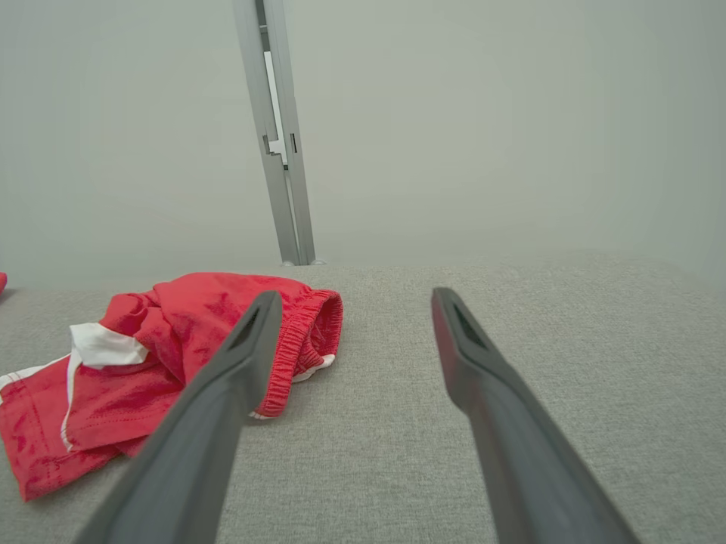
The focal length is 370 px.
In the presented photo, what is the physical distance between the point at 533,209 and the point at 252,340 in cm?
78.0

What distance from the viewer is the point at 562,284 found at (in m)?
0.41

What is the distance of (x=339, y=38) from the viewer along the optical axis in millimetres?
627

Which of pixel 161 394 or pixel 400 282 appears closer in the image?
pixel 161 394

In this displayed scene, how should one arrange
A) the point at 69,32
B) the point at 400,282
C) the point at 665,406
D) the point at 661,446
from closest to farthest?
the point at 661,446 < the point at 665,406 < the point at 400,282 < the point at 69,32

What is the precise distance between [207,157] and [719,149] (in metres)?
0.98

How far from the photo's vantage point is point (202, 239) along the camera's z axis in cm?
78.7

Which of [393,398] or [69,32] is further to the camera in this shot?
[69,32]

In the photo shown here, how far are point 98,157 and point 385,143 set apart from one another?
0.57 m

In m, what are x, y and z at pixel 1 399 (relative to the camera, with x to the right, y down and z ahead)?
(-0.292, 0.104, 0.276)

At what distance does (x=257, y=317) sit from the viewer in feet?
0.32

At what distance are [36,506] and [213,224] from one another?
0.63 metres

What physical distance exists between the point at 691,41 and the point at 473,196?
43.7 cm

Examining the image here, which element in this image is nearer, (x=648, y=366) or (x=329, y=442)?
(x=329, y=442)

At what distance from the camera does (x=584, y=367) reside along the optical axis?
0.961 feet

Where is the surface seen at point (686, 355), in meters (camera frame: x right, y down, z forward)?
(0.257, 0.067, 0.304)

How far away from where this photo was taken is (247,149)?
2.312 feet

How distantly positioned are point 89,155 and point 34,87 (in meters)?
0.15

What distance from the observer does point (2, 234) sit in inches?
30.61

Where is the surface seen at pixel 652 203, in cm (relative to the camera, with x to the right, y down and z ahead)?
(57.5, -13.6, 76.0)

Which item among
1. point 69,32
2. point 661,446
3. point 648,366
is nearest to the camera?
point 661,446

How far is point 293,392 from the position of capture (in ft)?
0.91

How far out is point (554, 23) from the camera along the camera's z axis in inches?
24.54
